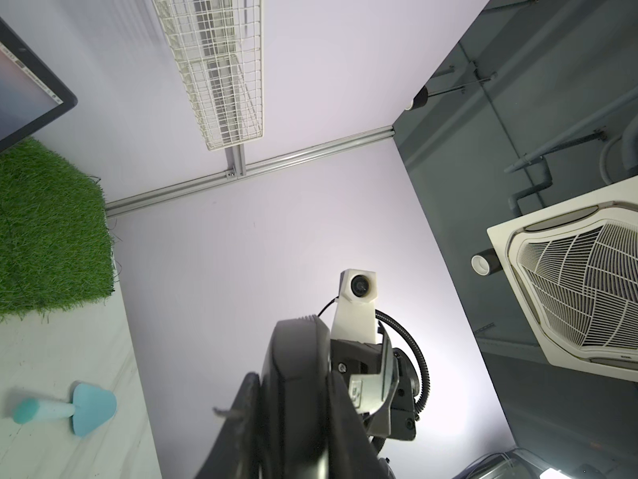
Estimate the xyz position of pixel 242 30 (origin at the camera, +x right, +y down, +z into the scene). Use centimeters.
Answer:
(-11.9, -30.0, 39.9)

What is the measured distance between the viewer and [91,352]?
1.544ft

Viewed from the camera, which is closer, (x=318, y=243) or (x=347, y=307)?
(x=347, y=307)

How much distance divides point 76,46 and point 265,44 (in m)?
0.275

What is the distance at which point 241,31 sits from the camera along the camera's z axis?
399 millimetres

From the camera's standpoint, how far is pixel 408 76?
0.726 meters

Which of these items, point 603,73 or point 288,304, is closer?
point 288,304

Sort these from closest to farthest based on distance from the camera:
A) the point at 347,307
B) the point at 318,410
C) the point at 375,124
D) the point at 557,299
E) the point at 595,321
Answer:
the point at 318,410
the point at 347,307
the point at 375,124
the point at 595,321
the point at 557,299

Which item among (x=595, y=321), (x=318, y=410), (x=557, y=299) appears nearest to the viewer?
(x=318, y=410)

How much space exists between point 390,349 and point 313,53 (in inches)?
20.58

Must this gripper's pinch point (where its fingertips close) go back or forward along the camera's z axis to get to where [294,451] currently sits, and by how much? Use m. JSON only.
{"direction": "back", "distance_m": 0.032}

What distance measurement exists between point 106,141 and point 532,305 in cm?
241.3

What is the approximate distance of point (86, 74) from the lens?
0.377 metres

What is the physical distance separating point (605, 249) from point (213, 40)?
6.374ft

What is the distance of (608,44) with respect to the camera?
73.88 inches

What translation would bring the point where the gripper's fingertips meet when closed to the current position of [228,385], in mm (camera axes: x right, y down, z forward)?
(-246, 330, 635)

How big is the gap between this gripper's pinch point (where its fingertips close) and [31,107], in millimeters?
344

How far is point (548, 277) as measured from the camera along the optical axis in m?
1.778

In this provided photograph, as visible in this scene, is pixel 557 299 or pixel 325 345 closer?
pixel 325 345

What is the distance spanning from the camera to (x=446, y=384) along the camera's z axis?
2.837ft

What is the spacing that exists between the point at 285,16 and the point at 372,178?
581 mm

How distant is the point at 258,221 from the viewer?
2.711ft

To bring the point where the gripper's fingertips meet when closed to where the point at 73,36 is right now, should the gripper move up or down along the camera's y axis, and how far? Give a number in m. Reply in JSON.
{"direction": "up", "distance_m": 0.303}

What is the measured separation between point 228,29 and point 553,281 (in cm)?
213.2

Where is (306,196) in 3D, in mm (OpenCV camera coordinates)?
(-46, -130, 872)

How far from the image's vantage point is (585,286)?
1596 millimetres

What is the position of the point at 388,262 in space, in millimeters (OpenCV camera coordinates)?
(218, 70, 895)
